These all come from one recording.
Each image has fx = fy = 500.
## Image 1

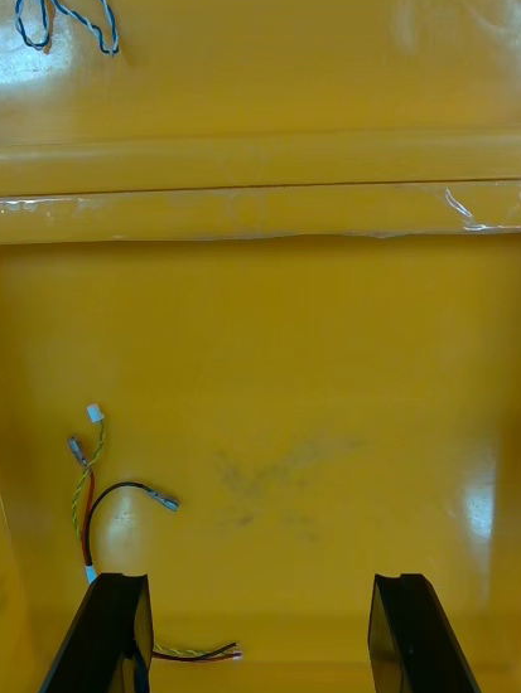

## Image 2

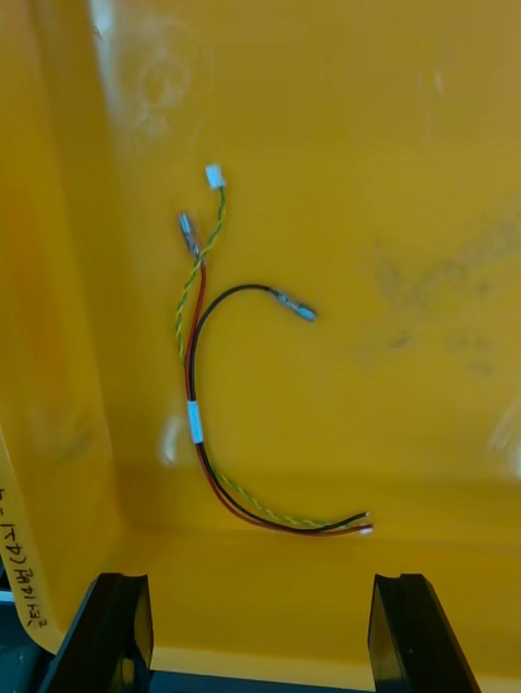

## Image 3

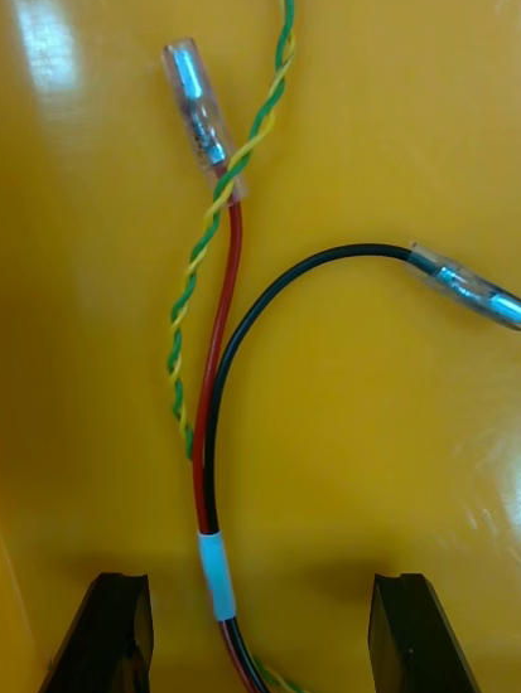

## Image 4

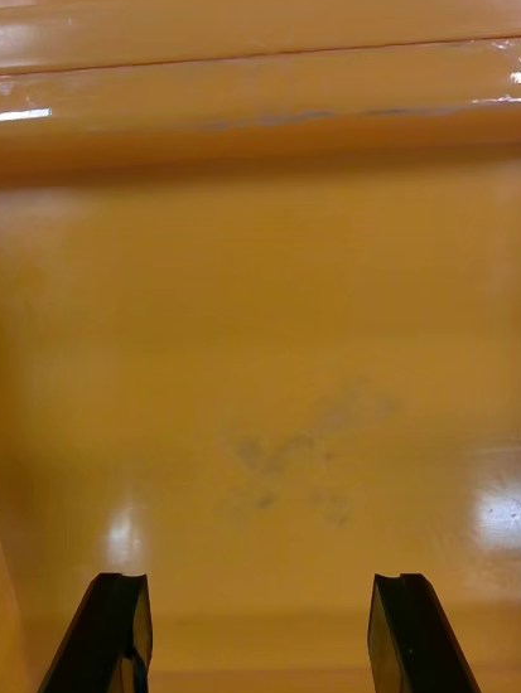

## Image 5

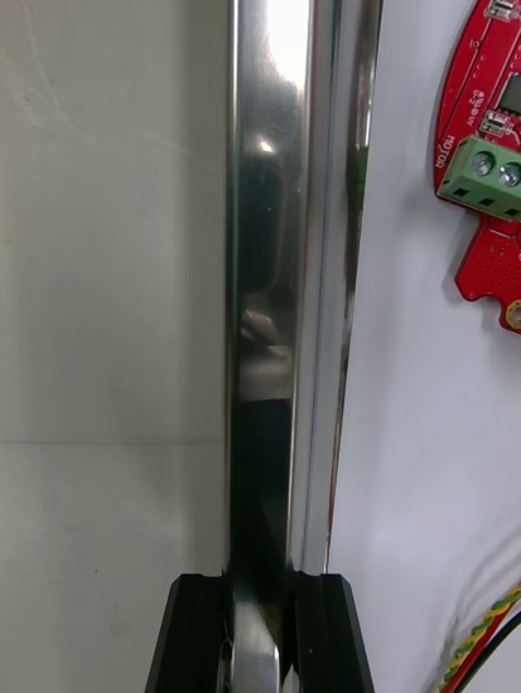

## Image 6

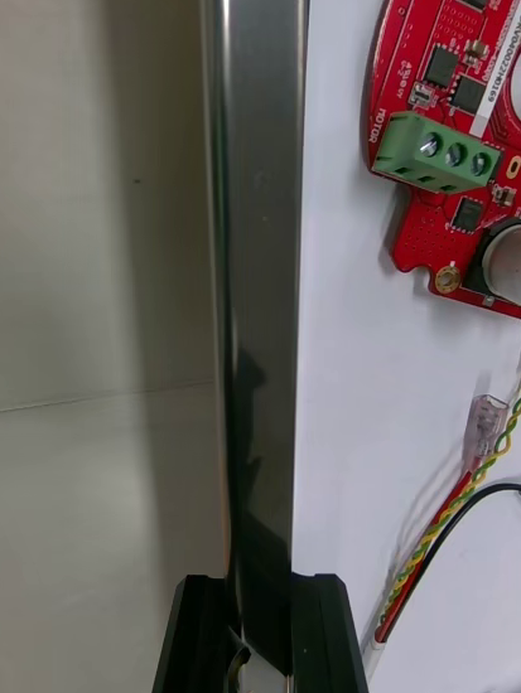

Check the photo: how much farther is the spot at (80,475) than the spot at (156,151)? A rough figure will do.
About 2 centimetres.
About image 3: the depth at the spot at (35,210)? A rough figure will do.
About 8 centimetres.
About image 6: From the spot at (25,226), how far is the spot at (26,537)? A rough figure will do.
About 7 centimetres.
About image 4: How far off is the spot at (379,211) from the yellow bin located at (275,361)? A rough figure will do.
About 8 centimetres.
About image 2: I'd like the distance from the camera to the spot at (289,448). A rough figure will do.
About 24 centimetres.
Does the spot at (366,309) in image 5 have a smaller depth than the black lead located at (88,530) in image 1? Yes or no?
Yes.
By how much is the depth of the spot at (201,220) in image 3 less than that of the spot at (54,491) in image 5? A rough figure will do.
3 centimetres.
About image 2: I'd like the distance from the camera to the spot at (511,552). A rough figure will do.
About 24 centimetres.
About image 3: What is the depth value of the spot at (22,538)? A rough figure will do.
About 11 centimetres.
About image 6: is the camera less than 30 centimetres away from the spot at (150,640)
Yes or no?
Yes.
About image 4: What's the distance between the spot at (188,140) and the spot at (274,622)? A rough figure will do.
About 24 centimetres.
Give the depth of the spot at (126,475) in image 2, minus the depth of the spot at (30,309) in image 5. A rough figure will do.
15 centimetres.
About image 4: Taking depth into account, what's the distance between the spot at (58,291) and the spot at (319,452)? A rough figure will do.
About 14 centimetres.
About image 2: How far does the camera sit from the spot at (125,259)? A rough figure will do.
About 21 centimetres.
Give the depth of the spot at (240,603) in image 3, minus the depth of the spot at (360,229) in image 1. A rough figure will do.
-5 centimetres.
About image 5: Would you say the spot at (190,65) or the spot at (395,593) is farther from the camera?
The spot at (395,593).
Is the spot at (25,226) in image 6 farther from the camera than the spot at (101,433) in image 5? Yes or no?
No.
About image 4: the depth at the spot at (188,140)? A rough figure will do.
About 15 centimetres.
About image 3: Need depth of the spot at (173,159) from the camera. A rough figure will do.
About 8 centimetres.
